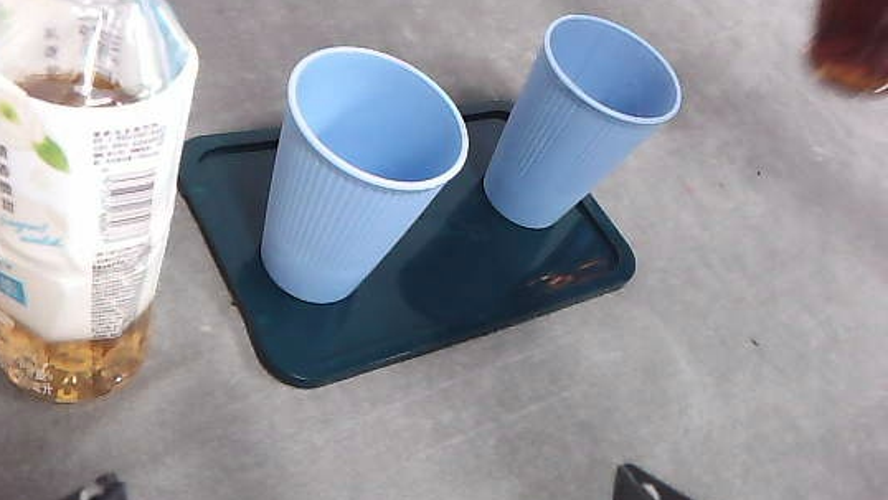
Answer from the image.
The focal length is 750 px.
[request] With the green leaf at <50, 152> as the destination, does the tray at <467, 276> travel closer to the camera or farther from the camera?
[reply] closer
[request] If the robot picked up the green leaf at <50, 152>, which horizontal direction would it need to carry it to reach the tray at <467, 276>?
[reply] right
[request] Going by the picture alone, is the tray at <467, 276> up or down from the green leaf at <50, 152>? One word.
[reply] down
